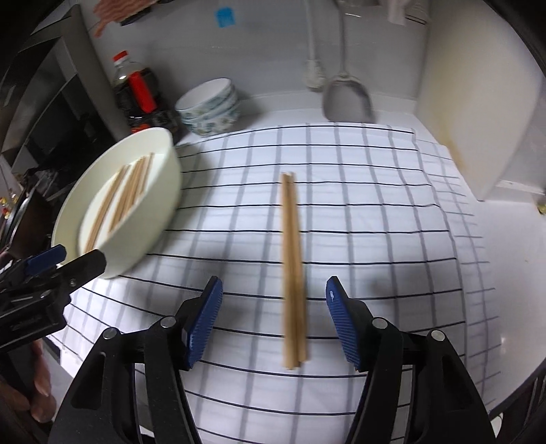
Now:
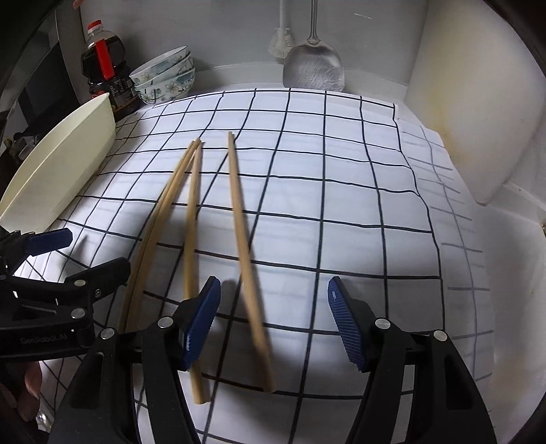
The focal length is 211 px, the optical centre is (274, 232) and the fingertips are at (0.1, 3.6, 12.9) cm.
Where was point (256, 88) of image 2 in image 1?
[307, 124]
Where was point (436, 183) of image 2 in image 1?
[448, 192]
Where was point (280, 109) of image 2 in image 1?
[332, 143]
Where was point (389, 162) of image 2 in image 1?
[417, 183]
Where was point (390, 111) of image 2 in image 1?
[412, 136]
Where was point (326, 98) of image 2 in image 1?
[363, 131]
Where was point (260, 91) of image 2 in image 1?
[312, 126]
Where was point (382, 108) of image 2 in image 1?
[405, 134]
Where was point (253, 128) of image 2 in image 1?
[316, 162]
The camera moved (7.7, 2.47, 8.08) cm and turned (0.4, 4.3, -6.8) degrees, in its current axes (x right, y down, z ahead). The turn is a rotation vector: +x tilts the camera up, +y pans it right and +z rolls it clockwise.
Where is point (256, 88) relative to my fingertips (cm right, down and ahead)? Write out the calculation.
Same point in image 1: (307, 124)
Lens distortion: too large to triangulate
Depth by eye ≈ 23.8 cm
Right of the camera ≈ -2.5 cm
Down from the camera ≈ -19.7 cm
Offset = (right, down, depth) − fingertips = (-2.5, -19.7, 23.8) − (0.1, 3.6, 12.9) = (-2.6, -23.3, 10.9) cm
Between the fingers? no
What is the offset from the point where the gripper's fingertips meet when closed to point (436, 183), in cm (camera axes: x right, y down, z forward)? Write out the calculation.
Same point in image 1: (448, 192)
Lens distortion: too large to triangulate
Depth by eye ≈ 17.3 cm
Right of the camera ≈ 17.6 cm
Down from the camera ≈ -5.3 cm
Offset = (right, down, depth) − fingertips = (17.6, -5.3, 17.3) − (0.1, 3.6, 12.9) = (17.5, -8.9, 4.4) cm
Between the fingers? no
